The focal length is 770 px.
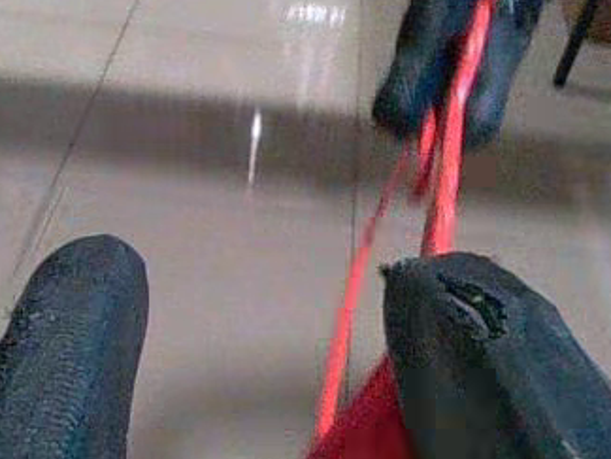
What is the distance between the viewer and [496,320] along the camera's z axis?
0.078m

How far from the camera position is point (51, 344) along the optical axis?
0.229ft

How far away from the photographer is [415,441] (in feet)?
0.293

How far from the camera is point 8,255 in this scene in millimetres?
1202

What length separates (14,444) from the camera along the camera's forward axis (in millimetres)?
59

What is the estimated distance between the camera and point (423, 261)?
9.2 centimetres

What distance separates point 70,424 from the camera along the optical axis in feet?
0.204

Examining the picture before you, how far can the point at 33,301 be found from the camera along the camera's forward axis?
79 millimetres
